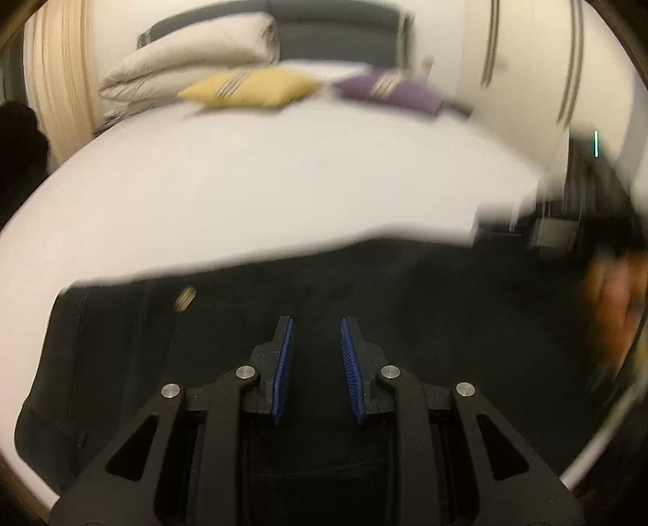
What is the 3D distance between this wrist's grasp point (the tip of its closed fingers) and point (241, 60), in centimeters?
135.1

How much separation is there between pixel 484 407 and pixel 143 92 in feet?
5.18

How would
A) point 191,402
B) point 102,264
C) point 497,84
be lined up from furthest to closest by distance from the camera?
point 497,84 → point 102,264 → point 191,402

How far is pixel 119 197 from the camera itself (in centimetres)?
45.9

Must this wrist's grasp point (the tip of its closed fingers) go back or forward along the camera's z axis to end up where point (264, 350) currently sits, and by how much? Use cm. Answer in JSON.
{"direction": "back", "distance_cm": 3.8}

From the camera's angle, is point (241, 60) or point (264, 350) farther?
point (241, 60)

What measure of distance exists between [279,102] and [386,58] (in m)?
1.39

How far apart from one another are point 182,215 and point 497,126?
2077 millimetres

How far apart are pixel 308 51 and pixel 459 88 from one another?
4.598 ft

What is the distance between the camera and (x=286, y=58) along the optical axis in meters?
1.31

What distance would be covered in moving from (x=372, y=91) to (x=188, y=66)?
91.9 centimetres

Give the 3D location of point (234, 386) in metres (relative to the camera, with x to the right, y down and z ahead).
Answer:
(-0.026, 0.039, 0.070)

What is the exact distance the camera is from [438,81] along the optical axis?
64.19 inches

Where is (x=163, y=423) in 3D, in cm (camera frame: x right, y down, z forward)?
(-4.4, 4.5, 5.0)

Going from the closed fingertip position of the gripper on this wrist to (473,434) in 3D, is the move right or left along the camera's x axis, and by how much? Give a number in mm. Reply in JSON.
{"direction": "right", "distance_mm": 43}

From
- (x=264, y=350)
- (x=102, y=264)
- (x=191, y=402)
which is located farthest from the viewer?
(x=102, y=264)

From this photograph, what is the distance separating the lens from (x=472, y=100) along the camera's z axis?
150.9 centimetres

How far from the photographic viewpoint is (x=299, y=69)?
1.24m

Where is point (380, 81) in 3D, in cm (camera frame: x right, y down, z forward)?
(26.0, -75.5, 81.4)

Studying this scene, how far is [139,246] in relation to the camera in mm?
349

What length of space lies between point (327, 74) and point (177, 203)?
4.386ft

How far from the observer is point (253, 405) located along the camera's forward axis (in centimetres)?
6.6

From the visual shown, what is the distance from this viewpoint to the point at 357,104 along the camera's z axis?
84.4 centimetres

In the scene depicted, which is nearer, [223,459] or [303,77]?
[223,459]

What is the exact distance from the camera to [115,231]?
37.8cm

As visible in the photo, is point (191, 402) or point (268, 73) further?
point (268, 73)

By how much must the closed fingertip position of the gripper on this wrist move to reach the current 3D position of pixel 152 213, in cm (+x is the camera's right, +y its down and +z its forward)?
(-32.4, -13.5, 28.1)
